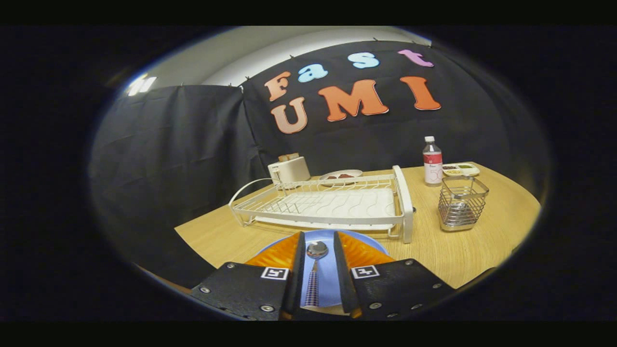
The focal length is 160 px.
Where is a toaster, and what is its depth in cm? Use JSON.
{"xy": [289, 169], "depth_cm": 68.0}
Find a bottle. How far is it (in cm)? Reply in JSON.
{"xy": [432, 167], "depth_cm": 37.2}
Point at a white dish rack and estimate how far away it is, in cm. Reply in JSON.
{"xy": [327, 205], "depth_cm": 44.7}
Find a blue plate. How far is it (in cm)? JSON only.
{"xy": [328, 280], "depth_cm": 17.0}
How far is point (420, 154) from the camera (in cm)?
68.8
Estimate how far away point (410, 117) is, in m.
0.658
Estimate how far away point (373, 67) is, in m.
0.645
